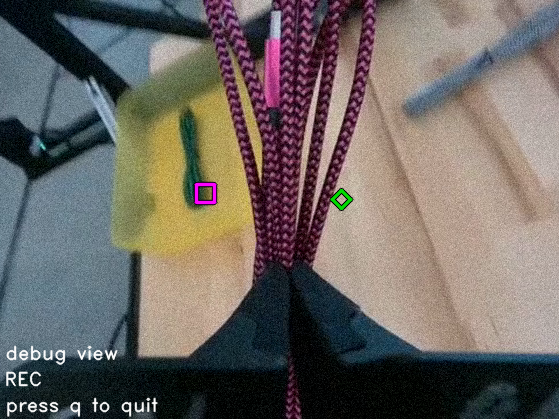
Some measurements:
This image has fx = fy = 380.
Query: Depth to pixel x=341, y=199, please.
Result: 0.394m.
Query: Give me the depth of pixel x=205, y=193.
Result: 0.472m.
